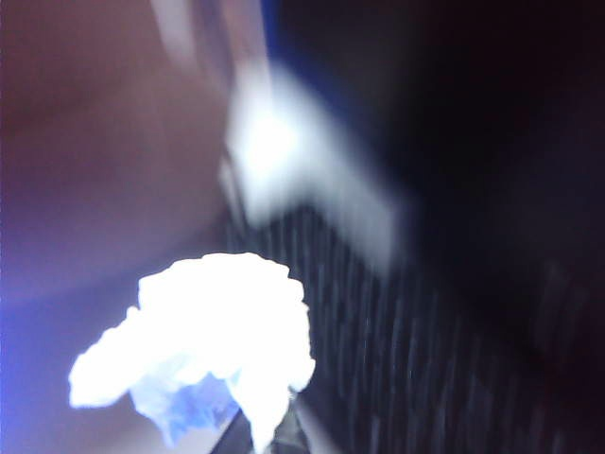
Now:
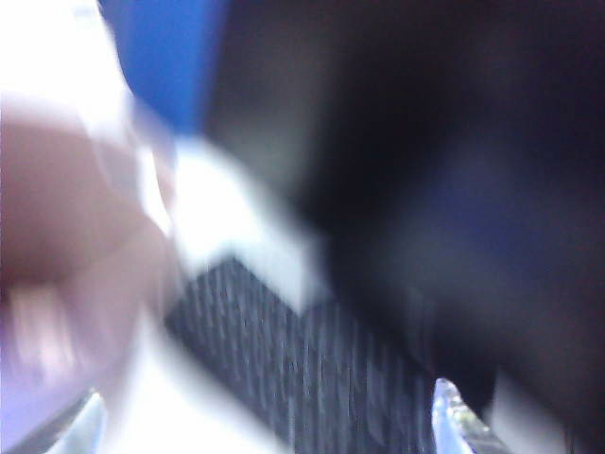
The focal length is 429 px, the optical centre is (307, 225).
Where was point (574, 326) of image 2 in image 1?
out of view
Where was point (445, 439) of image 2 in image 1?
on the gripper
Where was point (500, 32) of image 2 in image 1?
out of view
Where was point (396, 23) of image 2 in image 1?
out of view
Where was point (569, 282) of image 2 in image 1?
out of view
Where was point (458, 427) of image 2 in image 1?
on the gripper
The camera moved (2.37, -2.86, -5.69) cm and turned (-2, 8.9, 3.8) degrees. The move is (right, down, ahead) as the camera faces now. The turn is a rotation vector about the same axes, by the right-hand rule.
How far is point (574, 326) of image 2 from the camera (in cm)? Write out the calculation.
In image 1: out of view, so can't triangulate
Estimated depth ≈ 28.9 cm
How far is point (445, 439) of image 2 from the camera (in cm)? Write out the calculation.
In image 1: it moves with the camera, so can't triangulate
Estimated depth ≈ 9.6 cm
